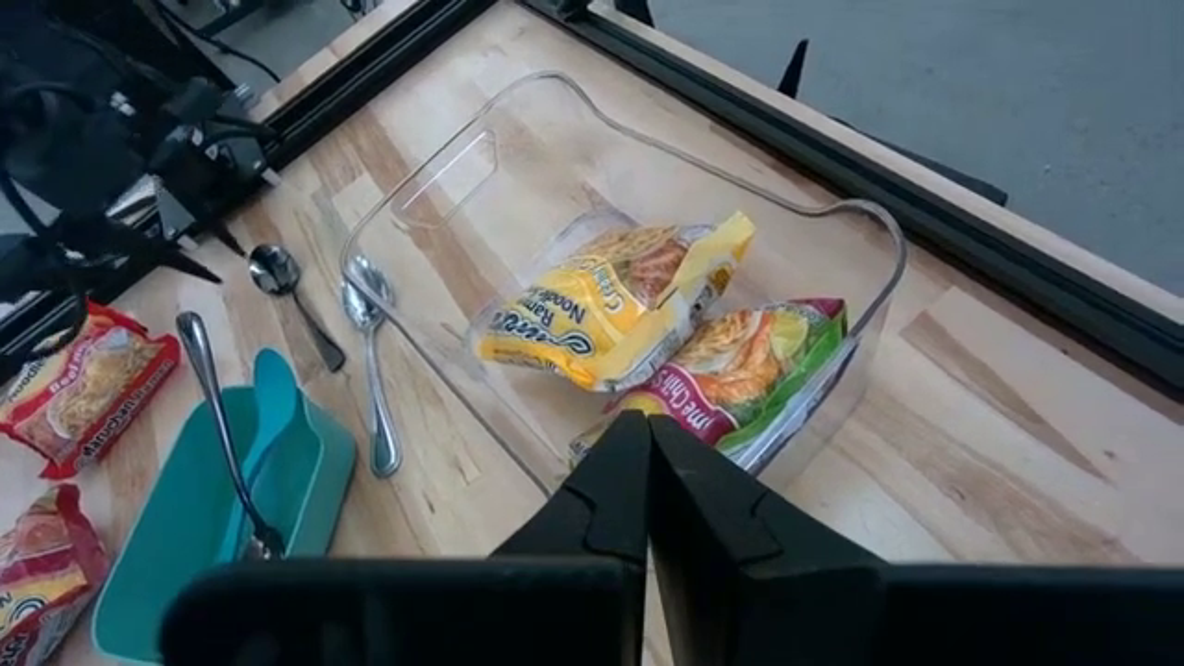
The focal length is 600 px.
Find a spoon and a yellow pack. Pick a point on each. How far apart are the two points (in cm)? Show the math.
Spoon: at (272, 261), depth: about 52.1 cm
Yellow pack: at (594, 326), depth: about 27.7 cm
Difference in the image plane: about 28.6 cm
Depth difference = 52.1 - 27.7 = 24.4 cm
Total distance = sqrt(difference in the image plane^2 + depth difference^2) = sqrt(28.6^2 + 24.4^2) = 37.6 cm
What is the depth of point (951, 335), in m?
0.298
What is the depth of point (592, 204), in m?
0.434
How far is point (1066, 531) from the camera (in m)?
0.243
